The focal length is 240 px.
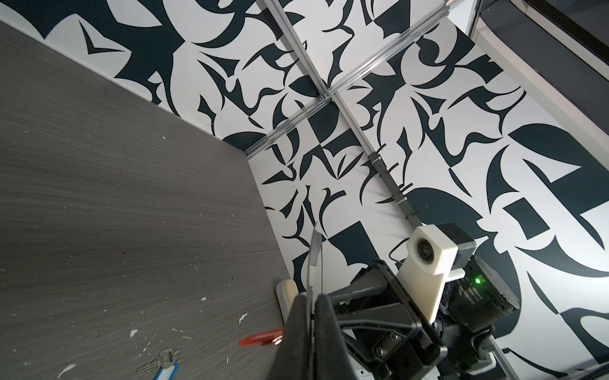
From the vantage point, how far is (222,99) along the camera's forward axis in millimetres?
766

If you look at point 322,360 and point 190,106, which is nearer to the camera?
point 322,360

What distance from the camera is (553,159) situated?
2.117ft

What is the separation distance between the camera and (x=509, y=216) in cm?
66.6

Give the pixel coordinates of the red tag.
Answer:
(260, 338)

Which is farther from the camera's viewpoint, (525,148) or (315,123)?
(315,123)

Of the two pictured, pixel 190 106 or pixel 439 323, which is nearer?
pixel 439 323

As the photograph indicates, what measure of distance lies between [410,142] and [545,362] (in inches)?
25.08

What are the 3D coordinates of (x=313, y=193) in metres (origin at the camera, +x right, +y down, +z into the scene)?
(0.037, 0.010, 0.918)

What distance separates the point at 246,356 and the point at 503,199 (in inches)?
30.68

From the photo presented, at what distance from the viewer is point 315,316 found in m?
0.086

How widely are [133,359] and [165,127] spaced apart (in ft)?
1.633

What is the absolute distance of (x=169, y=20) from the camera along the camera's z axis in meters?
0.524

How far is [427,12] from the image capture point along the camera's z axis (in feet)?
2.701

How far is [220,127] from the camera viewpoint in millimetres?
858

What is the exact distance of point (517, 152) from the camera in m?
0.681

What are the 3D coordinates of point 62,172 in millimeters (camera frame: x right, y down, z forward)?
(-375, -26, 371)

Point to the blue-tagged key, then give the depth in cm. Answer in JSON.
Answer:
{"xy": [162, 373], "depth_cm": 36.3}

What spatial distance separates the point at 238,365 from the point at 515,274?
28.65 inches
